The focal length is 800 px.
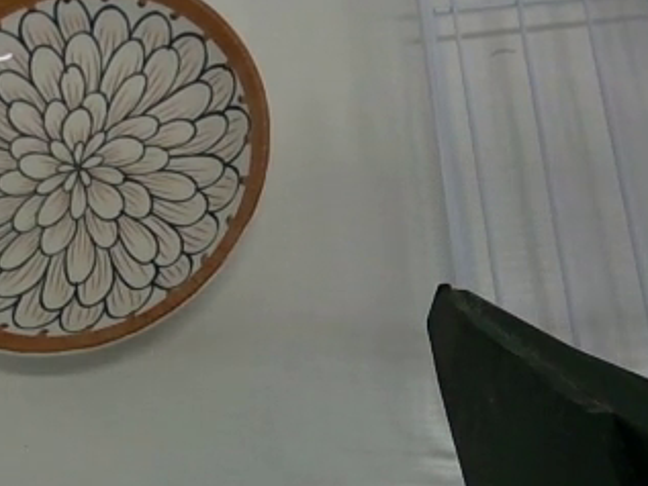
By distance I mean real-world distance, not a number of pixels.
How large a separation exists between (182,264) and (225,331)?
3.7 cm

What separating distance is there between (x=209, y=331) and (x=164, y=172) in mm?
84

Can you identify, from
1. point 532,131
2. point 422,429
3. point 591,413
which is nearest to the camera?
point 591,413

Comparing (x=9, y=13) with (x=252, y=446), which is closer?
(x=252, y=446)

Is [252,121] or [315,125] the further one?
[315,125]

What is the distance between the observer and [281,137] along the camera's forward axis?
40.6cm

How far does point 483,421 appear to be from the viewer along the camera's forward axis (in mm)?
129

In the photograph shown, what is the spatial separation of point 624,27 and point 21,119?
1.027 feet

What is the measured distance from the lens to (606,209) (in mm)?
386

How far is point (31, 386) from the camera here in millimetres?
371

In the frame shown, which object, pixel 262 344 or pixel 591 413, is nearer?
pixel 591 413

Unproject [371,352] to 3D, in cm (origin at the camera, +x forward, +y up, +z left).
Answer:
(37.0, -4.9, -2.0)

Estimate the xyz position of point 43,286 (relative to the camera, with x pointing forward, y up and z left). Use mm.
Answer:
(377, -21, 136)

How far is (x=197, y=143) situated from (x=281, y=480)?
16.6cm

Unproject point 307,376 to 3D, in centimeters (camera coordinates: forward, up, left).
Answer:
(36.7, -6.0, 0.9)

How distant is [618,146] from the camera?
1.296 ft

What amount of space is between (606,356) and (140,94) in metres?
0.26

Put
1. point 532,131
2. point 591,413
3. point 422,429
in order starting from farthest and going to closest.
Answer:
point 532,131 → point 422,429 → point 591,413

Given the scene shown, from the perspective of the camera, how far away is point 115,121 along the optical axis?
407mm

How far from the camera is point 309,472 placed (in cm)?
35.4

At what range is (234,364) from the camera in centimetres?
37.0

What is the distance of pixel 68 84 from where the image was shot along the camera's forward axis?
1.359 ft

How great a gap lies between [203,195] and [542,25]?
0.634ft
